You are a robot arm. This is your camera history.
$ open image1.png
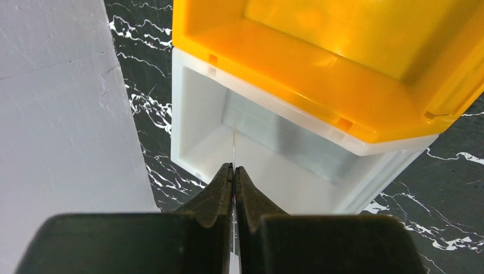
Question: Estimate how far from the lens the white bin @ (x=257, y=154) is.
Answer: around 26.3 cm

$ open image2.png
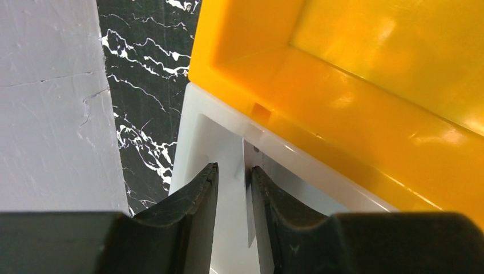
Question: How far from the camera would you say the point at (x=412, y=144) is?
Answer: around 9.4 cm

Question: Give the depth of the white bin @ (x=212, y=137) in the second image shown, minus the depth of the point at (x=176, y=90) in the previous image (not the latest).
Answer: -6.5 cm

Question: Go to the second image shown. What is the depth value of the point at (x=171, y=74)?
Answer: around 21.5 cm

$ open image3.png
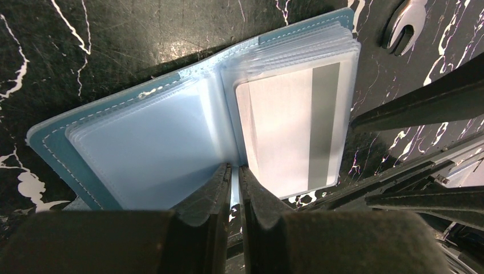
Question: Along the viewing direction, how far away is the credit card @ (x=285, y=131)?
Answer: around 12.8 cm

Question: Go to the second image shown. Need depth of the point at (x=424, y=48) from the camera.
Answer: around 11.4 cm

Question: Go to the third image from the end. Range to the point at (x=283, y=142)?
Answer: around 26.0 cm

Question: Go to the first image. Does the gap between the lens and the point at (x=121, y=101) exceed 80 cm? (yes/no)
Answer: no

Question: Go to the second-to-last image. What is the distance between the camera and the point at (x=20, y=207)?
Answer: around 25.2 cm

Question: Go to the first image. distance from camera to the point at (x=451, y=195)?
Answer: around 20.3 cm

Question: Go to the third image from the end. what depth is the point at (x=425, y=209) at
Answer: around 22.1 cm

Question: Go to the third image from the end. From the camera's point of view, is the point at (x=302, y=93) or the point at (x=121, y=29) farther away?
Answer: the point at (x=121, y=29)

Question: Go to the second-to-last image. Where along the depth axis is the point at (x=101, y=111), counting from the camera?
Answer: around 28.3 cm

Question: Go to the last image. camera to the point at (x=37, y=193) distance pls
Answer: around 10.3 cm

